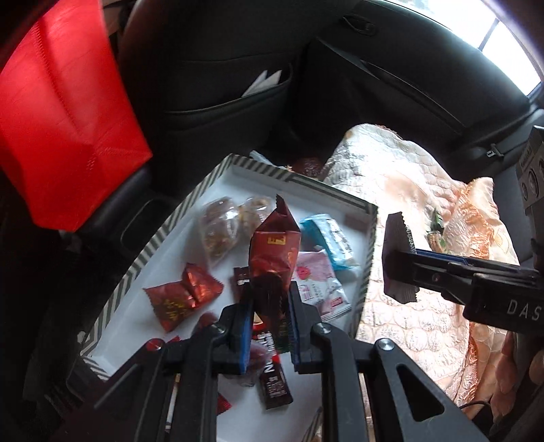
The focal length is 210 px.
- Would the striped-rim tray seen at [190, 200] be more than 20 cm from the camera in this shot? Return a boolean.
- true
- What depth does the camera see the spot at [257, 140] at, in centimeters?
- approximately 45.9 cm
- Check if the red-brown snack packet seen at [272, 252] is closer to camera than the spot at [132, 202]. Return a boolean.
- true
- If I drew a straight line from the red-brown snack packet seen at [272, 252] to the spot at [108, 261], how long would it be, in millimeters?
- approximately 223 mm
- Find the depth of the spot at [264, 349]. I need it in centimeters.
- approximately 14.0 cm
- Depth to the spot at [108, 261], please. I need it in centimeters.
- approximately 20.3 cm
